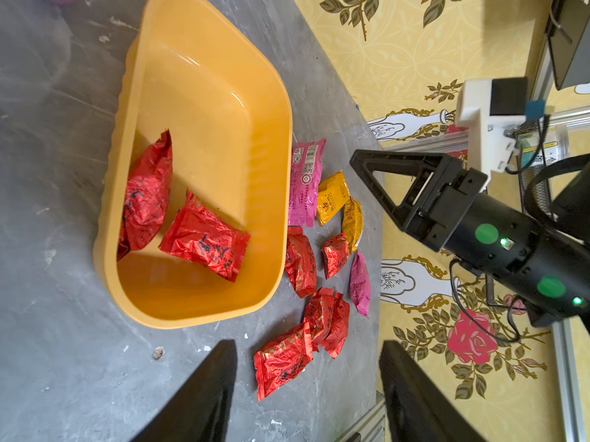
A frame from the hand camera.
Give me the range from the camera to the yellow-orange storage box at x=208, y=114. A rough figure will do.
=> roughly 28 centimetres
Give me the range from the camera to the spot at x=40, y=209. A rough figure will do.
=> roughly 17 centimetres
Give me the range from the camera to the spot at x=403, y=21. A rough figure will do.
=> roughly 47 centimetres
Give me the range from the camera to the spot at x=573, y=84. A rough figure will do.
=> roughly 37 centimetres
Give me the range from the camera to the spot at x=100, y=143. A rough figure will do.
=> roughly 20 centimetres
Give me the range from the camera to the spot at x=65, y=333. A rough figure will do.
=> roughly 18 centimetres
